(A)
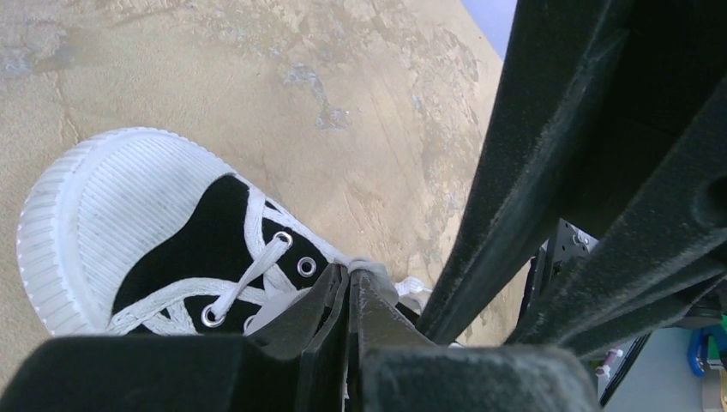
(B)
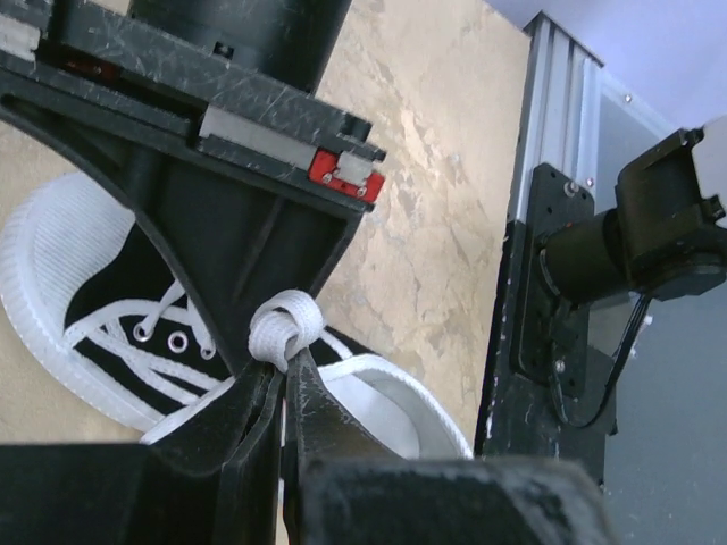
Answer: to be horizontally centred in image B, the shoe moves right.
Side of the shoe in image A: left.
